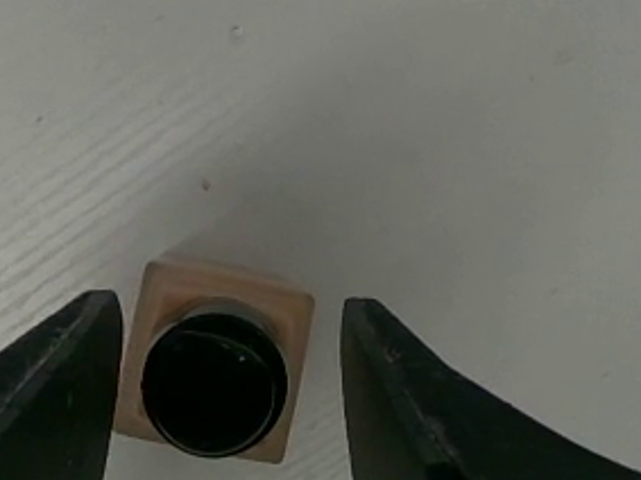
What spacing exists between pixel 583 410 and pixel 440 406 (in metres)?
0.146

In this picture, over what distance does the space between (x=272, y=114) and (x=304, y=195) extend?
2.2cm

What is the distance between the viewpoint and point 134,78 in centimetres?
21.2

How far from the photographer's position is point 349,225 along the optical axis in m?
0.221

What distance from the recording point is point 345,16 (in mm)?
219

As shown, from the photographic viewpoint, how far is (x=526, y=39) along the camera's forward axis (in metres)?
0.226

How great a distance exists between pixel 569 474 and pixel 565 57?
17.0 centimetres

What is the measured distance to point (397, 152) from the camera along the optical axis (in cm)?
22.2

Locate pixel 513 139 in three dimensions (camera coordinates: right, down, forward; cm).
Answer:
(4.8, -2.6, 22.6)

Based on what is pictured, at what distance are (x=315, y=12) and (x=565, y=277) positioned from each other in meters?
0.091

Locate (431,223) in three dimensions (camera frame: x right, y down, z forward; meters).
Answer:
(0.027, -0.004, 0.223)

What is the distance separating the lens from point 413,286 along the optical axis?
223 millimetres

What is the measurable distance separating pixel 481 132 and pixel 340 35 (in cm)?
4.3

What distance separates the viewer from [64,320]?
12.9 cm

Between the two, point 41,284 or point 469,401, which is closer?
point 469,401

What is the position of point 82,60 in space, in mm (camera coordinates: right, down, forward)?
(-58, -44, 211)

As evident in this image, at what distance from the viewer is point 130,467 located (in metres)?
0.215

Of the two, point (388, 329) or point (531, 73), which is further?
point (531, 73)

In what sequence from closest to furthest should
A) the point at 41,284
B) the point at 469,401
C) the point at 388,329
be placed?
the point at 469,401
the point at 388,329
the point at 41,284

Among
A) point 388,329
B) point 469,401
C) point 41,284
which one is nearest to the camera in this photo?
point 469,401

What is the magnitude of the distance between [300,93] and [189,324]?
107 mm

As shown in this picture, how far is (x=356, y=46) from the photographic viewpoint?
0.722 feet
